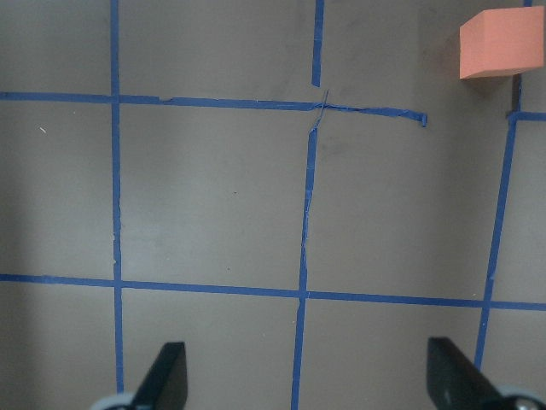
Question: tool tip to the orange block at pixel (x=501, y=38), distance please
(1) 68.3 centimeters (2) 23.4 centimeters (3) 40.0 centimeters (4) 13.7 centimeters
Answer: 3

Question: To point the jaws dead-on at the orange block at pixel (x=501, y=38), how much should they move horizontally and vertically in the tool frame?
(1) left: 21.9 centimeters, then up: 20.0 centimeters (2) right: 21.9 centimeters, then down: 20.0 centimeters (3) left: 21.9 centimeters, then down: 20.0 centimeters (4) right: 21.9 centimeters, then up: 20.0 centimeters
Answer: 4

